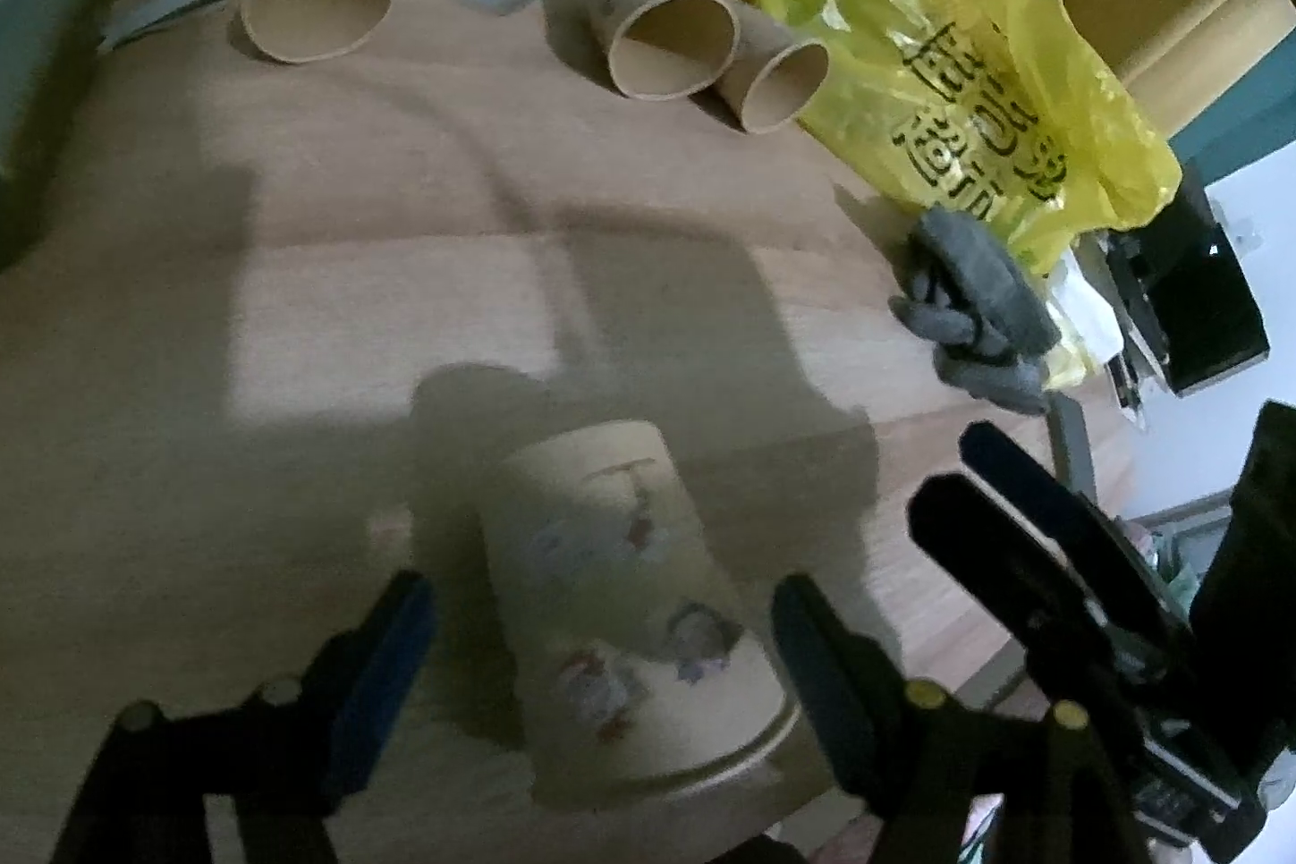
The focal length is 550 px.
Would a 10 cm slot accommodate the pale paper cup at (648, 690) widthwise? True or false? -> true
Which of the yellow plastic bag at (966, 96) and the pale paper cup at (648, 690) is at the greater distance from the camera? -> the yellow plastic bag
